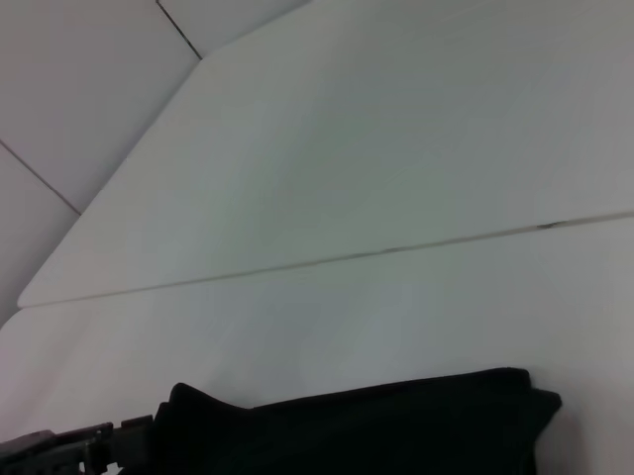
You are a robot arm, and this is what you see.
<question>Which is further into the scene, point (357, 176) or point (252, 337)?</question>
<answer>Point (357, 176)</answer>
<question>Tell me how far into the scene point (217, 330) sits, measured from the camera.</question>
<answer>49 centimeters</answer>
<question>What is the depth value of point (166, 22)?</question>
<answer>106 centimeters</answer>
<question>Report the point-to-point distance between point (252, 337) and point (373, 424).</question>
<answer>16 centimeters</answer>
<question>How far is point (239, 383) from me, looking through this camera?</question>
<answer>43 centimeters</answer>
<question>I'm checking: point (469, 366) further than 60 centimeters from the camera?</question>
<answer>No</answer>
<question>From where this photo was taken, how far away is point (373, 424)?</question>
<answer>32 centimeters</answer>
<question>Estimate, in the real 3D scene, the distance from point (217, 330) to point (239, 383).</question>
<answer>7 centimeters</answer>
